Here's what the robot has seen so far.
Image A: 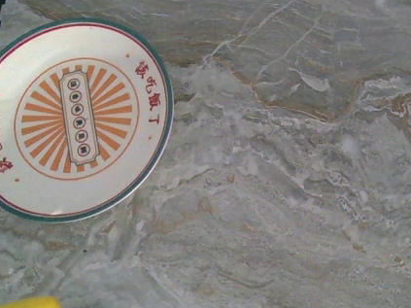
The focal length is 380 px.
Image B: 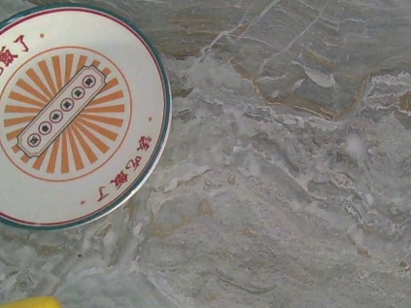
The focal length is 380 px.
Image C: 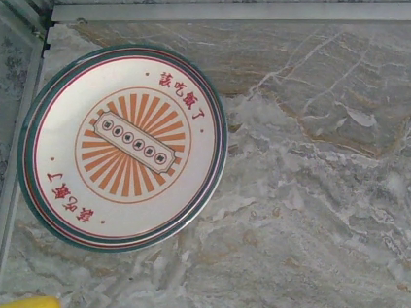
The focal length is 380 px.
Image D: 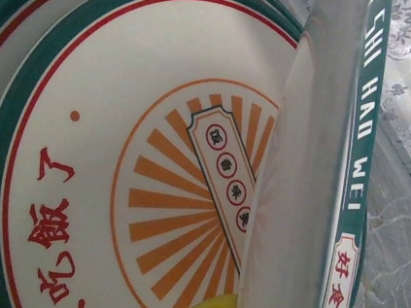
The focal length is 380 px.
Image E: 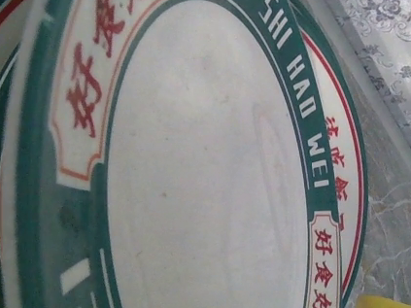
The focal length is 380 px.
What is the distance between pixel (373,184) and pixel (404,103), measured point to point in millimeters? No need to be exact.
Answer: 85 millimeters.
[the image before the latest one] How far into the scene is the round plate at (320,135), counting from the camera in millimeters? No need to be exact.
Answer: 64 millimeters.
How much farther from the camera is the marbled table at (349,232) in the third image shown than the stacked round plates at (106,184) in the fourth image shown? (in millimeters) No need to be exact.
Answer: 193 millimeters.
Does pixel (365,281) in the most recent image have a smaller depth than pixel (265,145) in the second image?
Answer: Yes.
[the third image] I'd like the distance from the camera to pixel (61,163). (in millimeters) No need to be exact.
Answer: 370 millimeters.
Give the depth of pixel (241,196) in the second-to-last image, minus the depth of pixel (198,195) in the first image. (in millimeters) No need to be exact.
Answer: -180 millimeters.
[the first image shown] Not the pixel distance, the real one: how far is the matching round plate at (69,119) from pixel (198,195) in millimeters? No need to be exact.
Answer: 147 millimeters.
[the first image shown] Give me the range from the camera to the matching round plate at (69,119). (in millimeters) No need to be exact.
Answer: 383 millimeters.
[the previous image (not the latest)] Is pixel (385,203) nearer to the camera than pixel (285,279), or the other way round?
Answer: Pixel (285,279).
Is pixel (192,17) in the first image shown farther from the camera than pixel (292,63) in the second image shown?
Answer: Yes.
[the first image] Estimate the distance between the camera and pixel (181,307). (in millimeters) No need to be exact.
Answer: 322 millimeters.
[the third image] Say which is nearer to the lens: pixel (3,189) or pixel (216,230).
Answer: Pixel (216,230).
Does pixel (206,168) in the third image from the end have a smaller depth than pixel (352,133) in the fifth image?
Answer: No.
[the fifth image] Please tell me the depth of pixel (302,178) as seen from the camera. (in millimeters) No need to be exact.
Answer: 185 millimeters.
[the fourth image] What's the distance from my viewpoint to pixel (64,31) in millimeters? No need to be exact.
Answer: 122 millimeters.
